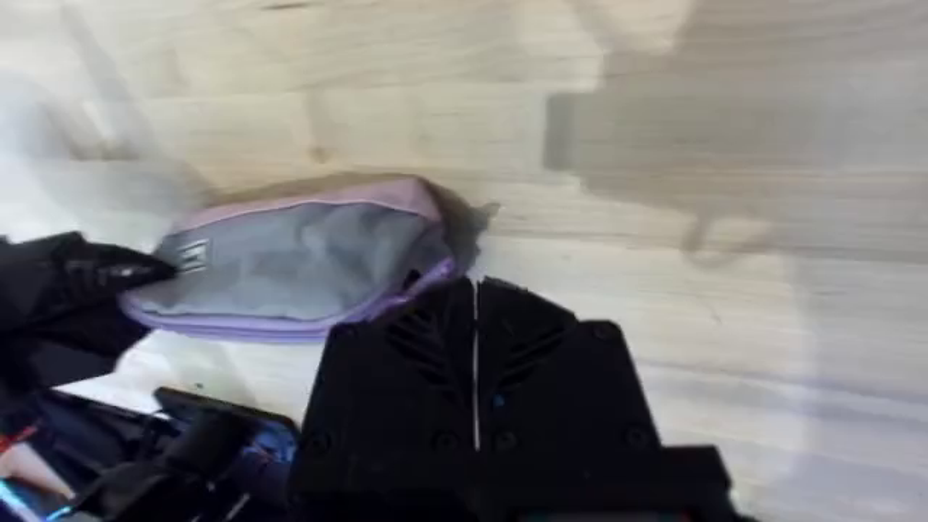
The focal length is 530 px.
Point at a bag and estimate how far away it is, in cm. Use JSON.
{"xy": [290, 270], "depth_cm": 27.5}
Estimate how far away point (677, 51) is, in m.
0.223
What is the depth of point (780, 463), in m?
0.337
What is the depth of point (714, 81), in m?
0.225
